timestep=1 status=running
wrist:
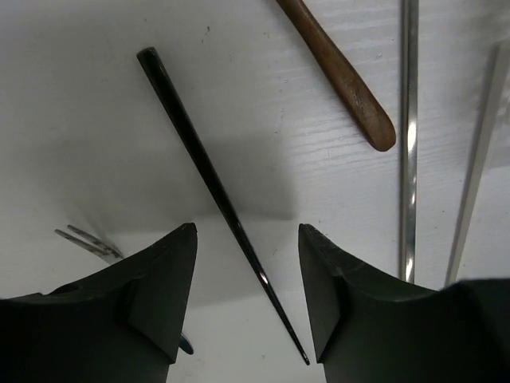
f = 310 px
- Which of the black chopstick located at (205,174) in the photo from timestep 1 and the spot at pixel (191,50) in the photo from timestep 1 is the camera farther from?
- The black chopstick located at (205,174) in the photo from timestep 1
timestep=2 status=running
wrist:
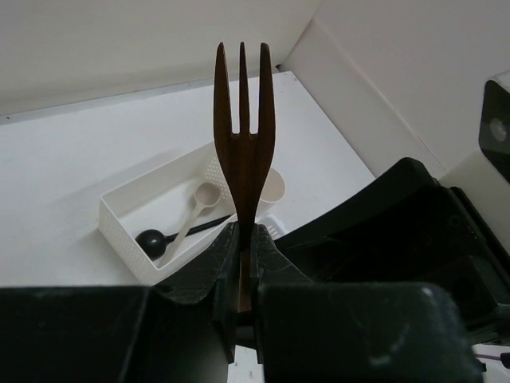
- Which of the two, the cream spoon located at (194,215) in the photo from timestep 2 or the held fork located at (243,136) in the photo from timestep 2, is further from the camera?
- The cream spoon
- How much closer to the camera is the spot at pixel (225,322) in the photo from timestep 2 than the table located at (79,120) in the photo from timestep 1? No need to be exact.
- 41 mm
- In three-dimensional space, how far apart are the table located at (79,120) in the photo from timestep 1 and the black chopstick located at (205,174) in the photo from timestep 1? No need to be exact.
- Approximately 54 mm
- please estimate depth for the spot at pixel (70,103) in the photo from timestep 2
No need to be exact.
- Approximately 549 mm
